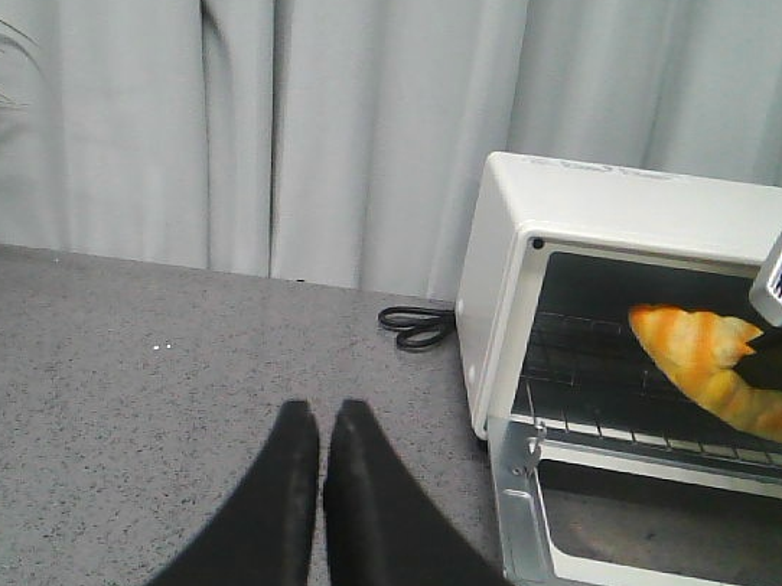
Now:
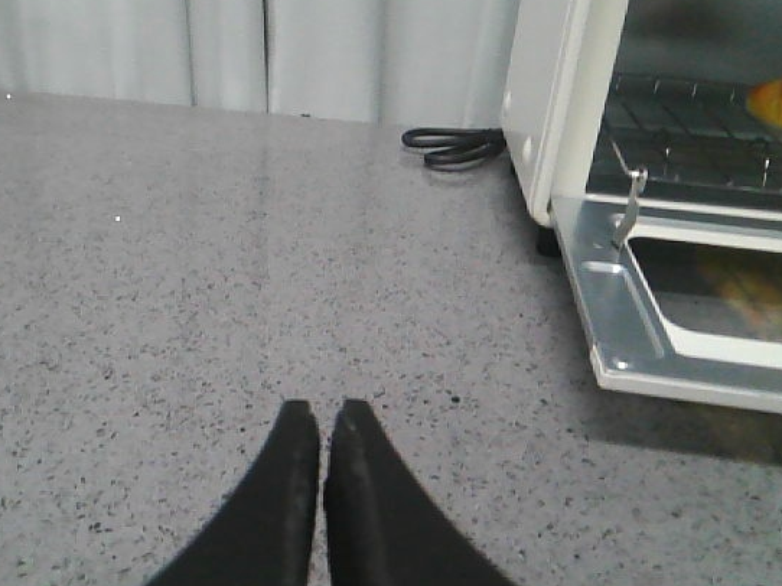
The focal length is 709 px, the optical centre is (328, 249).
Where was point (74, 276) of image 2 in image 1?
[145, 476]
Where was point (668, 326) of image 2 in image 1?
[553, 551]
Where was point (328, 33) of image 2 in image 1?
[322, 221]
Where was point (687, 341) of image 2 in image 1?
[565, 564]
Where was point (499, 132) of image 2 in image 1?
[455, 313]
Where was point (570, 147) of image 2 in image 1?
[500, 385]
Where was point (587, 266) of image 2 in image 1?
[506, 492]
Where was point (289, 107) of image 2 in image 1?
[287, 273]
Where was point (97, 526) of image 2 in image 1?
out of view
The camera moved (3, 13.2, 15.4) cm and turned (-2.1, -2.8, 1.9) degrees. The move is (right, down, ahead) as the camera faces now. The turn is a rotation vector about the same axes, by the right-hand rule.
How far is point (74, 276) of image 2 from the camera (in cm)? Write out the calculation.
In image 1: (145, 476)
Lens distortion: small
Corrected for the turn = (145, 476) rotated by (2.1, 2.8, -1.9) degrees = (190, 451)
Parallax in y = 451 - 276 = 175 px
Pixels from centre = 451 - 249 = 202 px
Depth = (focal length × move down - pixels from centre × move ahead) / parallax = (709 × 13.2 - 202 × 15.4) / 175 = (9358.8 - 3110.8) / 175 = 6248 / 175 = 35.7 cm
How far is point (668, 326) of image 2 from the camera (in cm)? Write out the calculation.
In image 1: (553, 551)
Lens distortion: small
Corrected for the turn = (553, 551) rotated by (2.1, 2.8, -1.9) degrees = (598, 517)
Parallax in y = 517 - 326 = 191 px
Pixels from centre = 517 - 249 = 268 px
Depth = (focal length × move down - pixels from centre × move ahead) / parallax = (709 × 13.2 - 268 × 15.4) / 191 = (9358.8 - 4127.2) / 191 = 5231.6 / 191 = 27.4 cm
